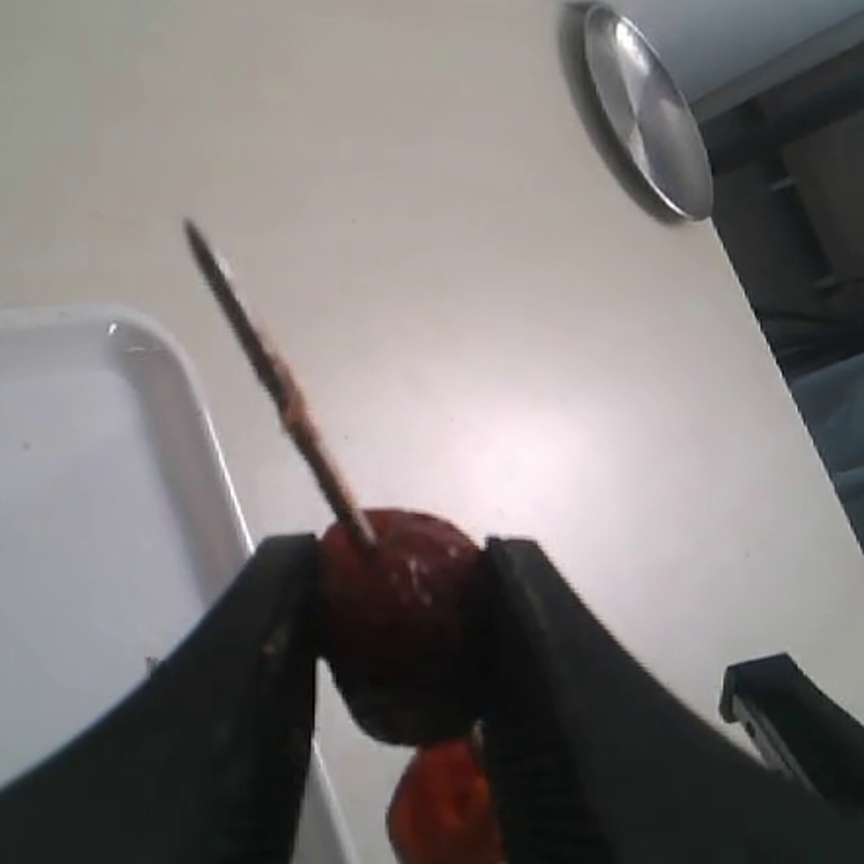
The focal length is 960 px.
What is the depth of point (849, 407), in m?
2.038
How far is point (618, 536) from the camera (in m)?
0.534
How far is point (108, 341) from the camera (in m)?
0.313
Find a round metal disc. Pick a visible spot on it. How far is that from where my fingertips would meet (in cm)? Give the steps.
Where the fingertips would meet: pixel (411, 606), depth ≈ 12.0 cm
Round metal disc: pixel (642, 100), depth ≈ 82.6 cm
Forward = object depth − fingertip depth = 82.6 − 12.0 = 70.6 cm
Right of the fingertips ≈ 20.7 cm
Down from the fingertips ≈ -24.6 cm
Straight-line distance = √(forward² + right² + down²) = √(70.6² + 20.7² + (-24.6)²) = 77.6 cm
